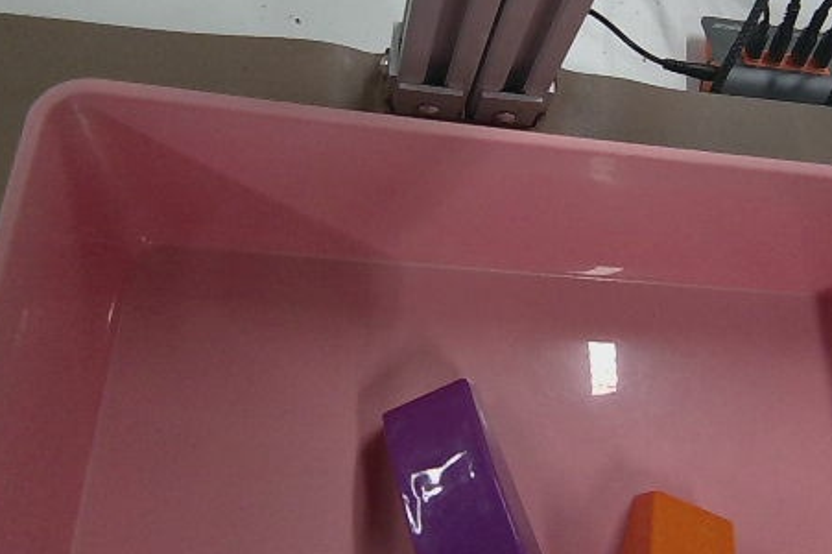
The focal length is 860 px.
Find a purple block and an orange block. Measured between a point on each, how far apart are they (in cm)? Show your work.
Purple block: at (475, 543), depth ≈ 25.9 cm
Orange block: at (676, 547), depth ≈ 28.0 cm
Difference in the image plane ≈ 6.5 cm
Depth difference = 28.0 - 25.9 = 2.1 cm
Straight-line distance = √(difference in the image plane² + depth difference²) = √(6.5² + 2.1²) = 6.8 cm
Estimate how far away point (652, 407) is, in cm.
33.1
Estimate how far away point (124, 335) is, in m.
0.30
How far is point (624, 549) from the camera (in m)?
0.30
